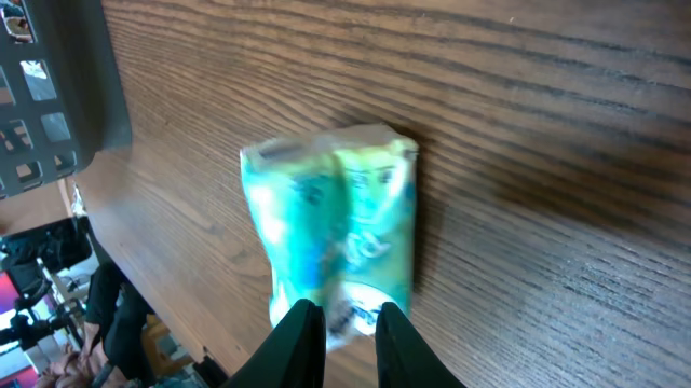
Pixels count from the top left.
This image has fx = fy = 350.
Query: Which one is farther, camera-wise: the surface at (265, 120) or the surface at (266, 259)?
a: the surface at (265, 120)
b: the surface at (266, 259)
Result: b
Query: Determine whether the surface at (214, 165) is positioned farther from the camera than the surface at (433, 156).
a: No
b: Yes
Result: b
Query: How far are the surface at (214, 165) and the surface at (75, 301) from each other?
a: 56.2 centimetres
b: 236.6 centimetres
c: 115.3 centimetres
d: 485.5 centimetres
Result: b
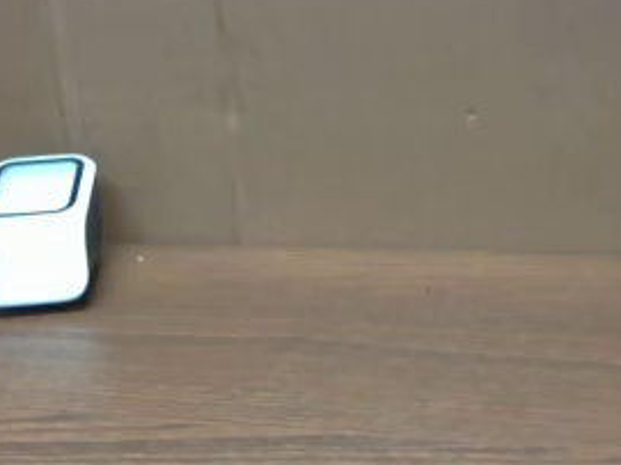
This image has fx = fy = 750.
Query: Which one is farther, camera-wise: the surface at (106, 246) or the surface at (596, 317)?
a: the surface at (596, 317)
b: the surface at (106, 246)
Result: b
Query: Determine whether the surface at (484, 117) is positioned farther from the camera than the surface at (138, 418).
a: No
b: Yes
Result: b
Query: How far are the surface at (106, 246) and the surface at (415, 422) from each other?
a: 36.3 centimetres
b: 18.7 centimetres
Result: a
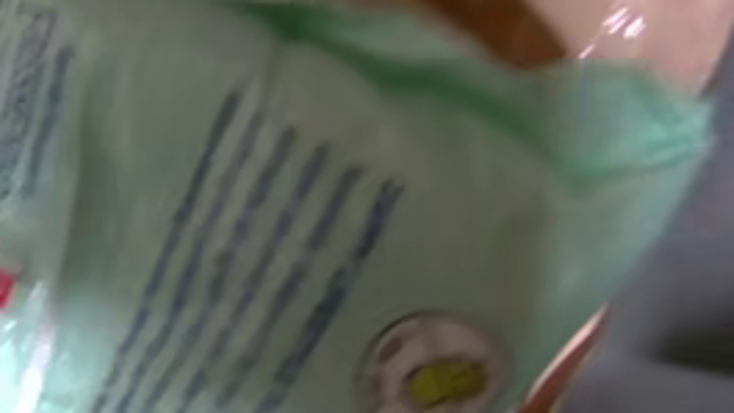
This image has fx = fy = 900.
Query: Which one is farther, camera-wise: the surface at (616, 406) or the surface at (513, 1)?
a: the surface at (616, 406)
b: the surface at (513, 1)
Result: a
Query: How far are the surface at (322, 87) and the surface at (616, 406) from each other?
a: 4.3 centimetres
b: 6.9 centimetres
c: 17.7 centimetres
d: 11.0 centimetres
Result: b
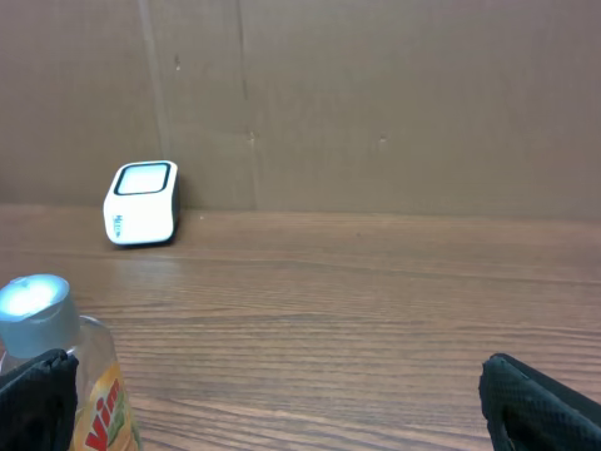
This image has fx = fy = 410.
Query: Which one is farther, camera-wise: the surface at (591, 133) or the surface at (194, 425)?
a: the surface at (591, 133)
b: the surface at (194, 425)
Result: a
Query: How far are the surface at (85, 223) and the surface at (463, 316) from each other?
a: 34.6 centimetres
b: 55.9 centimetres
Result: b
